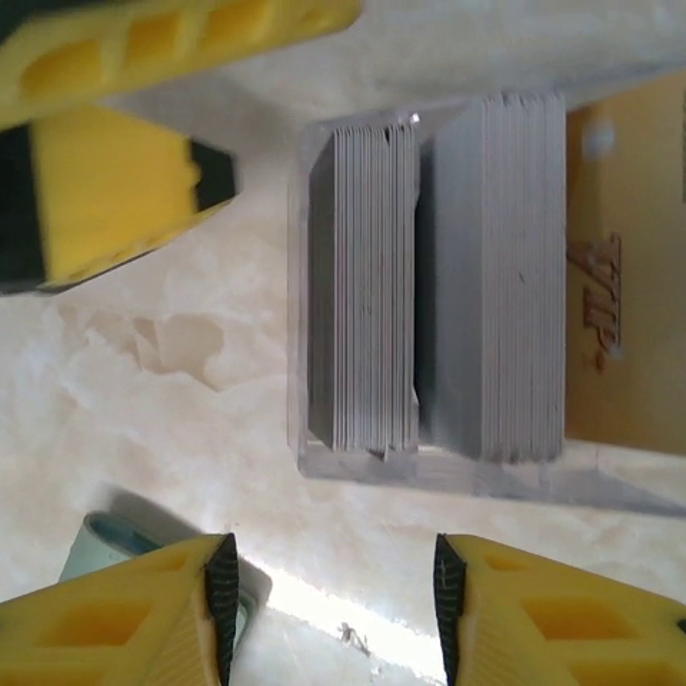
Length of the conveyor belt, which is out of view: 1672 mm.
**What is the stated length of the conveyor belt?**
1672 mm

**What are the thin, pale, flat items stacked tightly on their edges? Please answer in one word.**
Cards

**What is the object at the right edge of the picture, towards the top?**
A golden-tan item with reddish-brown lettering

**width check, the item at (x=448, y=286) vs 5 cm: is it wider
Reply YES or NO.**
NO

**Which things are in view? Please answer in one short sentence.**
There are two stacks of thin cards in a clear container, a golden-tan item with lettering, a pale green rounded object, and yellow and black gripper parts on a marbled surface.

